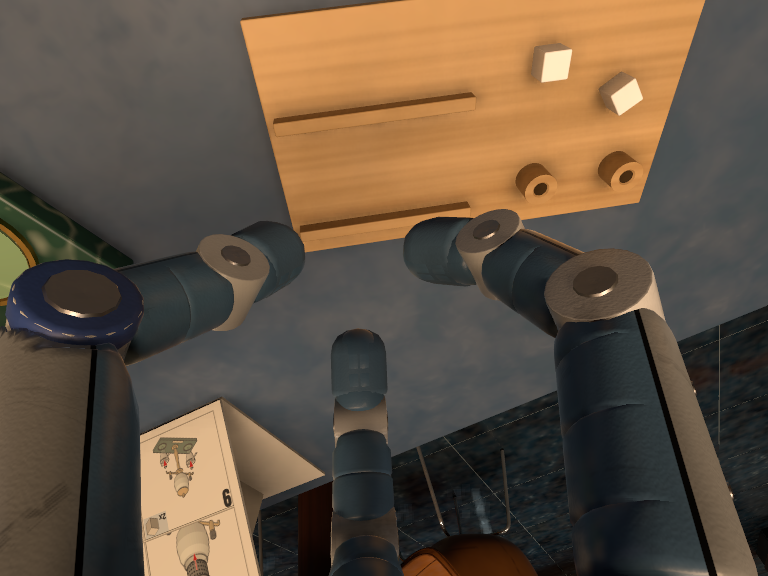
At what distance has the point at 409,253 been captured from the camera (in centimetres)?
12.3

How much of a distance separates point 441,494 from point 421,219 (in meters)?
2.394

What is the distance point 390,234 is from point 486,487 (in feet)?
7.959

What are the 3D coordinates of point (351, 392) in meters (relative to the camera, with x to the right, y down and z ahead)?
(-0.010, 0.032, 0.138)

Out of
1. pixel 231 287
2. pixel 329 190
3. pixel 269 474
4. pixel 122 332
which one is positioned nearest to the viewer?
pixel 122 332

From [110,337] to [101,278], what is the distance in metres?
0.012

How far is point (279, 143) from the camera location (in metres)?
0.276

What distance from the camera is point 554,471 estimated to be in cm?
240.7

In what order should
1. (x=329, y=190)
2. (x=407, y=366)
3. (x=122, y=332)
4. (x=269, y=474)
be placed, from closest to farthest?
(x=122, y=332) < (x=329, y=190) < (x=407, y=366) < (x=269, y=474)

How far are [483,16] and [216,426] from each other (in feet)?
1.284

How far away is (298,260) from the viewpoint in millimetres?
120

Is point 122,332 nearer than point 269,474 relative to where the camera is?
Yes

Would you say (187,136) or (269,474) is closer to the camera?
(187,136)

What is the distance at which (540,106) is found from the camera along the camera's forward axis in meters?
0.284

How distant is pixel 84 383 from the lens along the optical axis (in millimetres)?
60

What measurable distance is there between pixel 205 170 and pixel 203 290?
228 mm

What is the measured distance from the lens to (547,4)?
0.811ft

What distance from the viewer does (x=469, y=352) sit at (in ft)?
1.453

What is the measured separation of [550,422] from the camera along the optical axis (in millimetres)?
2073

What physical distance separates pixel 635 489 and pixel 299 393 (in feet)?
1.376

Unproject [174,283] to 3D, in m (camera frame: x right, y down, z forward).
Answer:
(-0.039, -0.001, 0.084)

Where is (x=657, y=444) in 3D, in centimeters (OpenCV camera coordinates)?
(3.3, 1.9, 5.5)

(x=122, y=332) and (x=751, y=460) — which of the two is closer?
(x=122, y=332)
